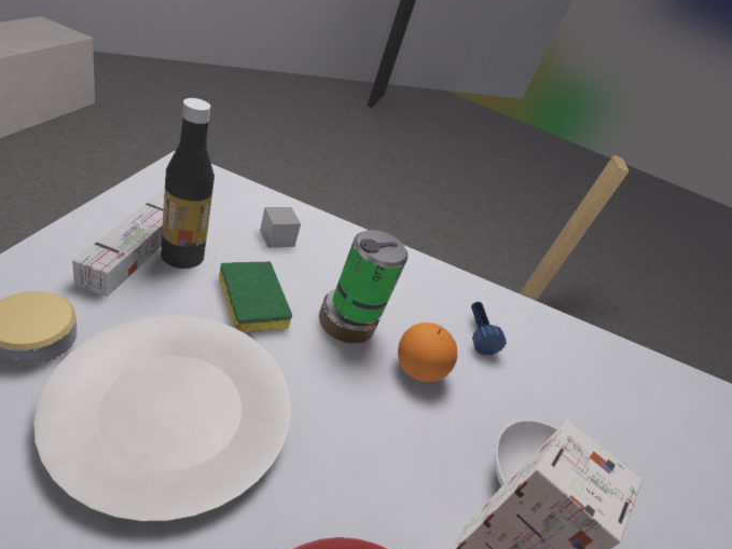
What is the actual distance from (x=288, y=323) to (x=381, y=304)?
0.417 ft

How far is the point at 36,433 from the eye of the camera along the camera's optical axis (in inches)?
17.29

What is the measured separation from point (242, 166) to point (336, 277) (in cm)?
178.4

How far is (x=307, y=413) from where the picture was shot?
0.566m

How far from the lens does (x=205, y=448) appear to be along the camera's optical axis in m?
0.493

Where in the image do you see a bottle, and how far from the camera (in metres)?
(188, 191), 0.606 metres

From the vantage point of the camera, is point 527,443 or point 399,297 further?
point 399,297

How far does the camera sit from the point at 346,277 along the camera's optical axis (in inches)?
24.67

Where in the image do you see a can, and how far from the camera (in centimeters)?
(28,328), 49.9 centimeters

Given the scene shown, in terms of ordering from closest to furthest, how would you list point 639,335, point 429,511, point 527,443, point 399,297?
point 429,511, point 527,443, point 399,297, point 639,335

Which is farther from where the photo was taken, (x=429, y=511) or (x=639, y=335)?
(x=639, y=335)

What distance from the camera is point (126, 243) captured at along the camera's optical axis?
2.068 feet

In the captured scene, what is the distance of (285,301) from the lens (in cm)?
65.9

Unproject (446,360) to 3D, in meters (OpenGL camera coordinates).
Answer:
(0.103, -0.111, -0.619)

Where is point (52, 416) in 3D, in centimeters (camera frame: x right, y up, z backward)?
(-29.9, -13.6, -45.7)

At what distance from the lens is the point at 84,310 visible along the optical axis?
0.579 meters

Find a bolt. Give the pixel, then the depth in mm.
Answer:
[486, 333], 715 mm

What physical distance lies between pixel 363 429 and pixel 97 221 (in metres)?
0.487

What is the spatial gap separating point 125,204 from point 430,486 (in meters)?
0.604

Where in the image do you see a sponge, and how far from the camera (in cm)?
(254, 297), 64.7 cm

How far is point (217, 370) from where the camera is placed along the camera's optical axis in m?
0.568
